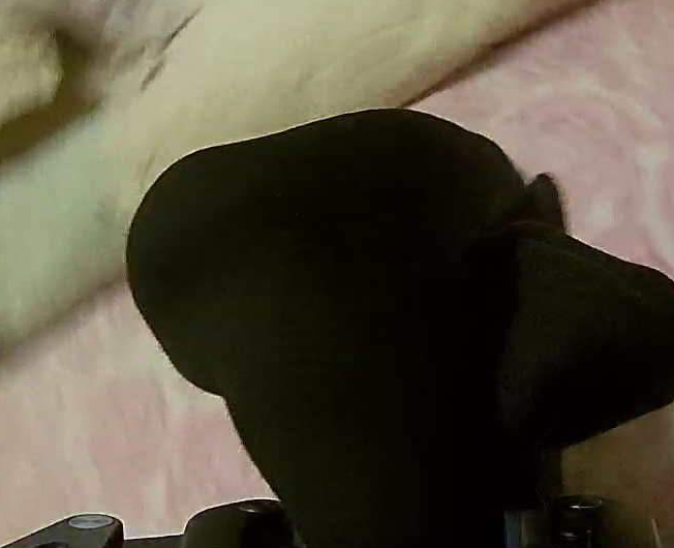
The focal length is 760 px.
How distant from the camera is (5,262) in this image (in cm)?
79.8

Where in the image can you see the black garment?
[379,313]

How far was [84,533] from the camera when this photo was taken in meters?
0.09

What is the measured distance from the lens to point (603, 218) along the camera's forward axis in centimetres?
48.3

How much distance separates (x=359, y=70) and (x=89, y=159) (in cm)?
30.3

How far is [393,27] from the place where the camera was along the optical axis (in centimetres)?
62.7

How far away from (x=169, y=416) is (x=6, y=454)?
0.833 feet

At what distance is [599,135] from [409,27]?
18.9cm

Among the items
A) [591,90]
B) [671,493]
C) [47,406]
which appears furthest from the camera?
[47,406]

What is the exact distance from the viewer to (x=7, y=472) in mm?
745

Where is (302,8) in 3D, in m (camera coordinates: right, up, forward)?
(-0.034, 0.238, 0.682)

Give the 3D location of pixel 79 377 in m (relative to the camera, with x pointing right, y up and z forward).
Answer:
(-0.258, -0.101, 0.751)

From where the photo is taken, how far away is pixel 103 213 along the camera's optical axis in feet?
2.43

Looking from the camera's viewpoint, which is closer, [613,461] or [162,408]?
[613,461]

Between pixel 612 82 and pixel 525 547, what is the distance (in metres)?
0.52

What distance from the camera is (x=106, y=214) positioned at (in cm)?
73.7

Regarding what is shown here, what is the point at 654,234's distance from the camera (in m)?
0.45

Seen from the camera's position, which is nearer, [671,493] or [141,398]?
[671,493]
